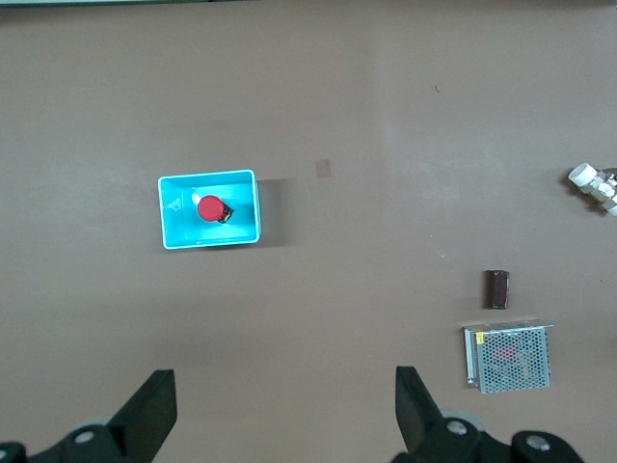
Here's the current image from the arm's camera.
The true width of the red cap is 0.04 m.
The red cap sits 0.54 m from the camera.
